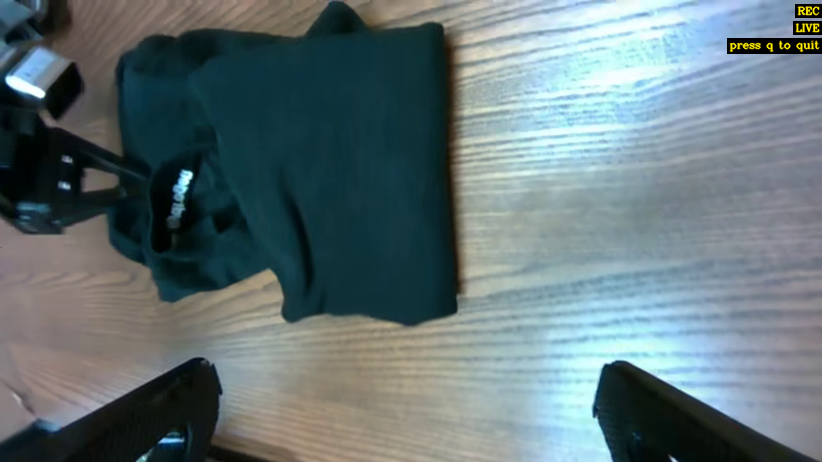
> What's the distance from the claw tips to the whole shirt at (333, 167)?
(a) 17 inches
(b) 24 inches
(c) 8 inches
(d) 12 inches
(c)
